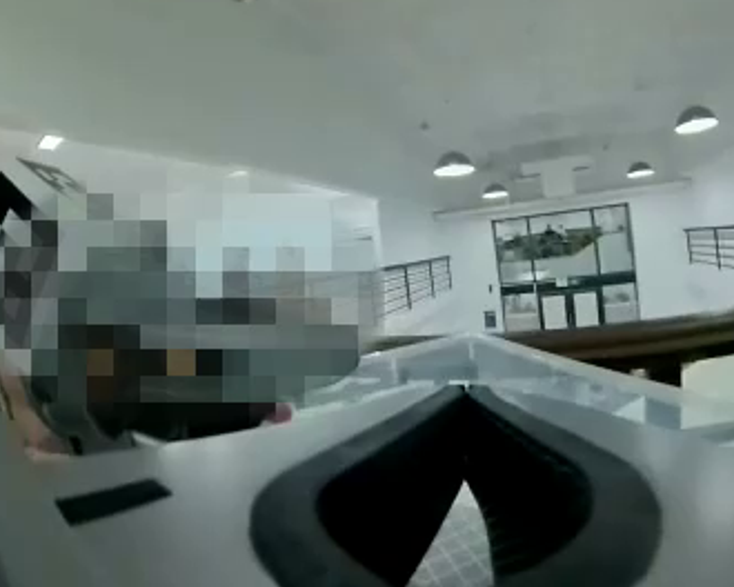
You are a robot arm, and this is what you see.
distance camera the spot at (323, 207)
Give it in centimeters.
about 623.8 cm

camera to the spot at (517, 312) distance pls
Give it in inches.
about 292.9 in

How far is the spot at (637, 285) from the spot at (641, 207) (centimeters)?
about 181.5 cm

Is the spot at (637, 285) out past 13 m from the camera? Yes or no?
no

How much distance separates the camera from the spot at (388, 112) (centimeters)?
about 448.0 cm

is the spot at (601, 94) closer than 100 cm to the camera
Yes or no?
no

